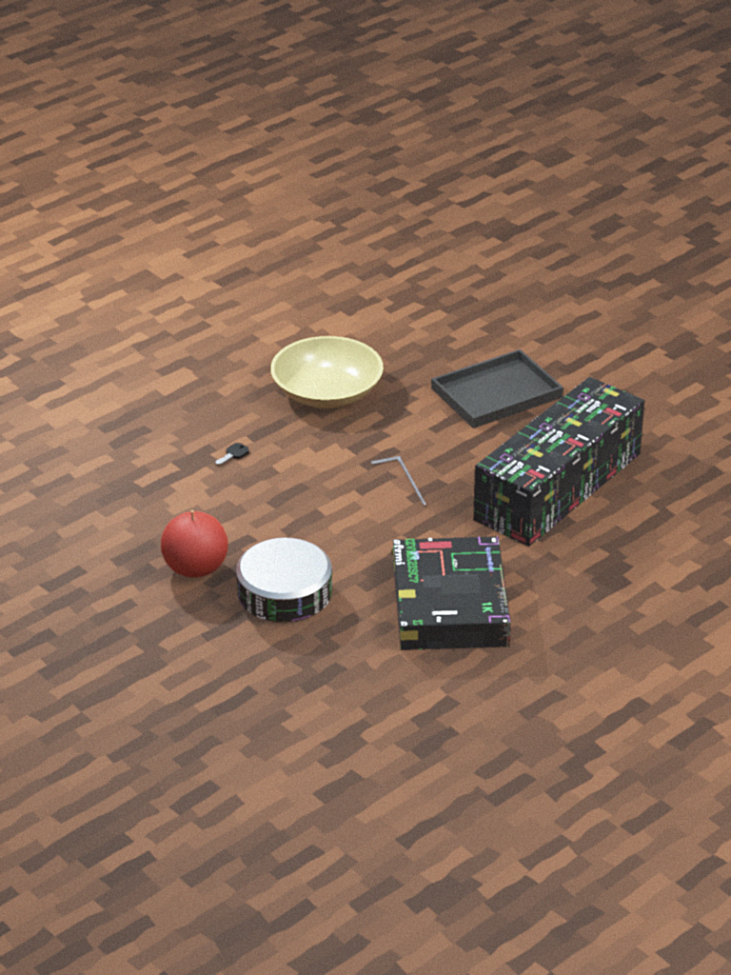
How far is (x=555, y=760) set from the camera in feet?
6.205

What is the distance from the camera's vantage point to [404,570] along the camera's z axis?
2043 millimetres

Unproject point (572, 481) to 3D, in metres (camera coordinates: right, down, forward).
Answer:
(0.192, -0.006, 2.134)

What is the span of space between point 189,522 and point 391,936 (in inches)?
18.76

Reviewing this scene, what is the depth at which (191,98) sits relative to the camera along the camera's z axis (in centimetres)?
282.2

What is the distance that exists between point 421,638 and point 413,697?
63 mm

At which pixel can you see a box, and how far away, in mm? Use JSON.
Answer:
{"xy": [450, 593], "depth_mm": 2017}

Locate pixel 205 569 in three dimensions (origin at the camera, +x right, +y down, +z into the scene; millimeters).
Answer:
(-144, 74, 2058)

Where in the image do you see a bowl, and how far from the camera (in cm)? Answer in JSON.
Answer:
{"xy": [326, 370], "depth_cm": 233.8}

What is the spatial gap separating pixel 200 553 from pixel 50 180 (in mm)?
773

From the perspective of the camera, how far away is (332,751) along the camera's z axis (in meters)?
1.901

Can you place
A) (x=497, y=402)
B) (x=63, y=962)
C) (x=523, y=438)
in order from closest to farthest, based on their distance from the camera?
1. (x=63, y=962)
2. (x=523, y=438)
3. (x=497, y=402)

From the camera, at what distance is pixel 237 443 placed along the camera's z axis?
2241mm

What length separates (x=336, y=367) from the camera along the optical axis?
234.0 cm

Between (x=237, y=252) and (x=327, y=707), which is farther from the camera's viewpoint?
(x=237, y=252)

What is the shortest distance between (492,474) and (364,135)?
0.773 m

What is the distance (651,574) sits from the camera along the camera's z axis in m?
2.083

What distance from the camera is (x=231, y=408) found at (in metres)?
2.294

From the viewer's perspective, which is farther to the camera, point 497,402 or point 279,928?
point 497,402
